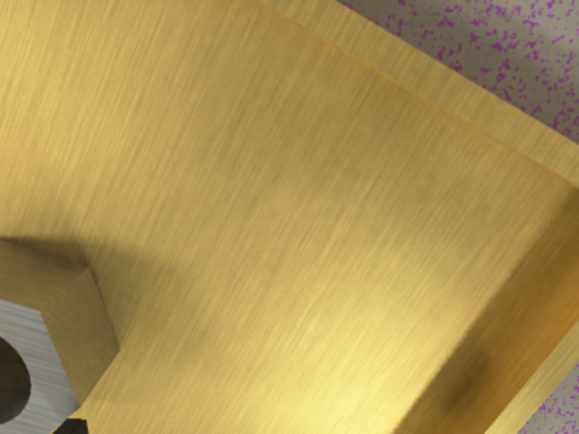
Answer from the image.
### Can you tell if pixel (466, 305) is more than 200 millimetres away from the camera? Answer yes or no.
No

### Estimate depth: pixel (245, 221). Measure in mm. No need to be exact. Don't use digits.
One hundred five millimetres

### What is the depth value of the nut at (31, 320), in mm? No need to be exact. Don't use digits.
Ninety-two millimetres

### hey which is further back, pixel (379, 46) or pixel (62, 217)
Pixel (62, 217)

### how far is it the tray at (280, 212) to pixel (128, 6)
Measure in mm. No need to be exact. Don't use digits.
Fifty millimetres

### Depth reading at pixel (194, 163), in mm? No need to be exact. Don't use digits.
One hundred two millimetres

